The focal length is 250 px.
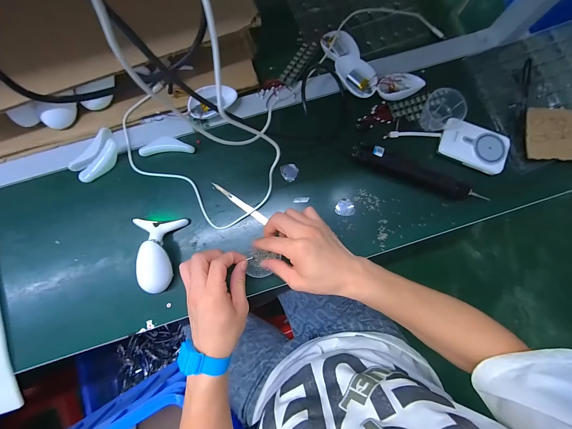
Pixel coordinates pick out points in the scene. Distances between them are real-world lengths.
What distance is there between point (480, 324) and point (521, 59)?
0.501 meters

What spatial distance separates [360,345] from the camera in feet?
1.497

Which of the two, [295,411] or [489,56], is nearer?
[295,411]

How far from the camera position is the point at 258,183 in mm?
434

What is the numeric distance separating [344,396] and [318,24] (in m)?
0.613

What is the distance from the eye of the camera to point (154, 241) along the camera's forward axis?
1.284 ft

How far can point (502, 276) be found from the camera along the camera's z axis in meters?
1.135

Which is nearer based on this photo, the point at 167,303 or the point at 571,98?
the point at 167,303

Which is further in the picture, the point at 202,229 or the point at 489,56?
the point at 489,56

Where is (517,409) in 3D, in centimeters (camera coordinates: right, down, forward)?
(22.0, 18.5, 23.8)

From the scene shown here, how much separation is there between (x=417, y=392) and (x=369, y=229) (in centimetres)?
23.0

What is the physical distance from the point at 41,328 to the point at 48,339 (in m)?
0.022

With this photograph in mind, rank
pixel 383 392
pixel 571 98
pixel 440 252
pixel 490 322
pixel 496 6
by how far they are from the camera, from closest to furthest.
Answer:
pixel 383 392 < pixel 490 322 < pixel 571 98 < pixel 496 6 < pixel 440 252

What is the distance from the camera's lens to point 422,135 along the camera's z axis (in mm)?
450

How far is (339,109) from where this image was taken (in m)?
0.452

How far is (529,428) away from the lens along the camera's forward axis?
21.9 cm

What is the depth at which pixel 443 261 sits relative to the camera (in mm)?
1280

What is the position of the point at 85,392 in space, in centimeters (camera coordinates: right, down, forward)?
(-60.1, 53.4, 75.0)

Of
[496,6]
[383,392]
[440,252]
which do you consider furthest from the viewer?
[440,252]

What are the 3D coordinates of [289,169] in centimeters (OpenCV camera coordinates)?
(0.5, -8.0, 44.0)

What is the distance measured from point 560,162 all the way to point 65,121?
0.864 m

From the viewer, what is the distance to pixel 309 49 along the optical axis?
471mm

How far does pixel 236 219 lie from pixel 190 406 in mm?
258
